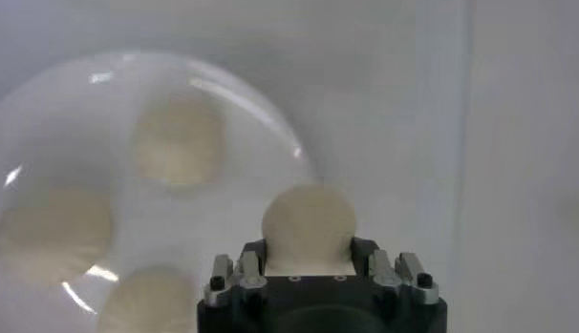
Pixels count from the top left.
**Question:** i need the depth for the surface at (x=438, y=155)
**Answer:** 0.425 m.

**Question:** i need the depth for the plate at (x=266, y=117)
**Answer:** 0.324 m.

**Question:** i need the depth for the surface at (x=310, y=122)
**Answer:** 0.366 m.

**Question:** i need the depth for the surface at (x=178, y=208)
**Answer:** 0.316 m.

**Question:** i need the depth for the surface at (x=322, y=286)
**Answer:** 0.153 m.

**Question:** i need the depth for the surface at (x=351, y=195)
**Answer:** 0.383 m.

